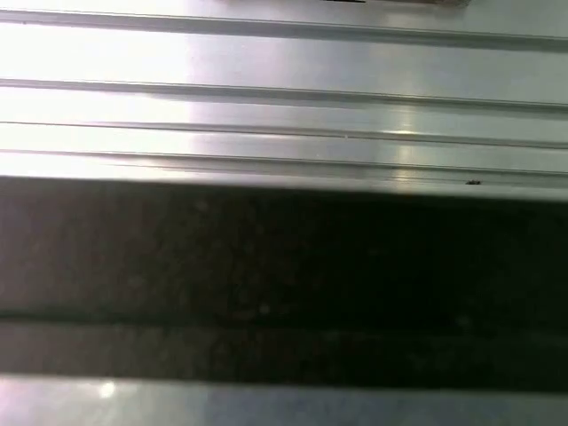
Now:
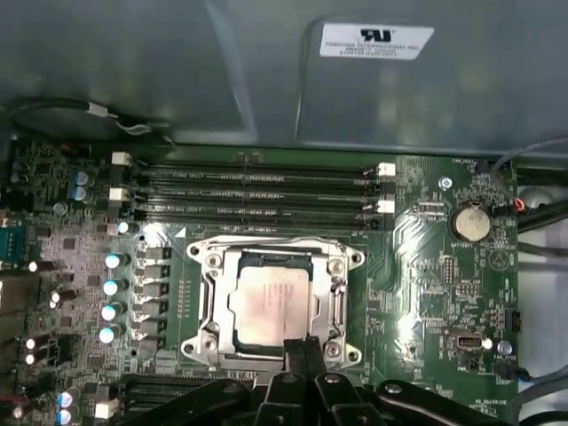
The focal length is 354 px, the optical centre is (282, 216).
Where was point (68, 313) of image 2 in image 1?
out of view
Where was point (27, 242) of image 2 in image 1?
out of view
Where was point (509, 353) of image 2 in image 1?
out of view
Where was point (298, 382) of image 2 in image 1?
on the gripper
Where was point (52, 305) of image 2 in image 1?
out of view
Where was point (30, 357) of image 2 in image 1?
out of view
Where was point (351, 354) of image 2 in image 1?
out of view
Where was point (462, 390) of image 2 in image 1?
out of view
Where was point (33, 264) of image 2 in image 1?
out of view
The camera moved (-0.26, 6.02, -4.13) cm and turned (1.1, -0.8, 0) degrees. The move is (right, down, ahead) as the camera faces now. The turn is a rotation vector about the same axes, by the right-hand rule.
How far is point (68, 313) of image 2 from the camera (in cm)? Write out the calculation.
Match in image 1: out of view, so can't triangulate
Depth ~ 20.2 cm
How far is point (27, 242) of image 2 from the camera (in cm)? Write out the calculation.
Match in image 1: out of view, so can't triangulate
Depth ~ 20.5 cm
